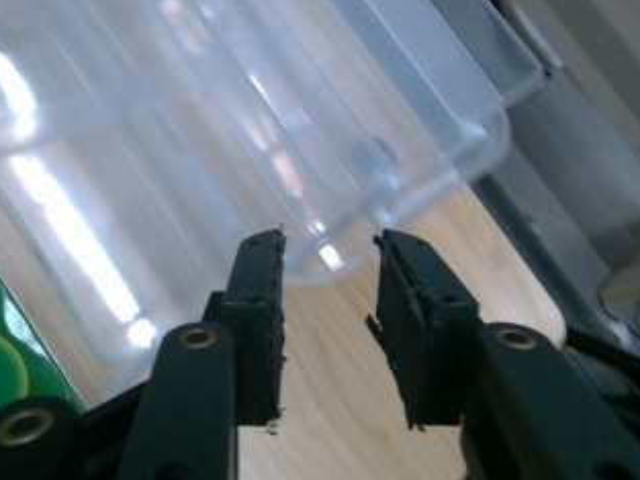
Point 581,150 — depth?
~167.9 centimetres.
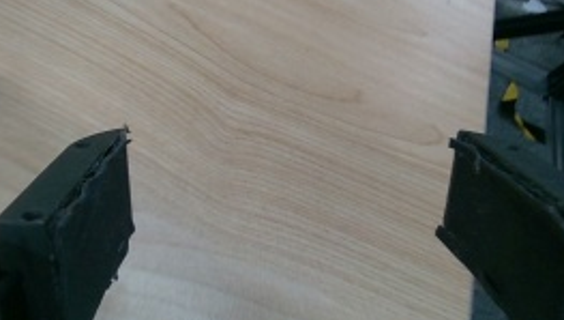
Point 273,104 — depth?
~20.0 centimetres.
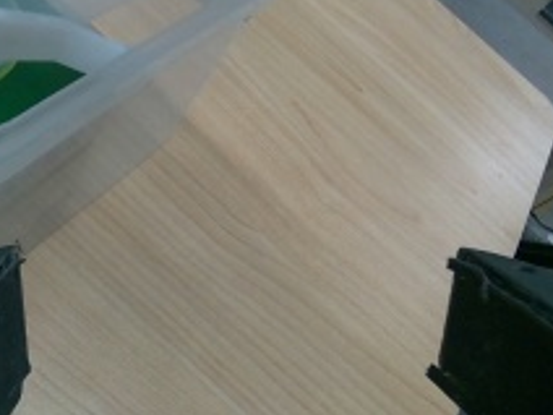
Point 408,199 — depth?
~34.6 centimetres.
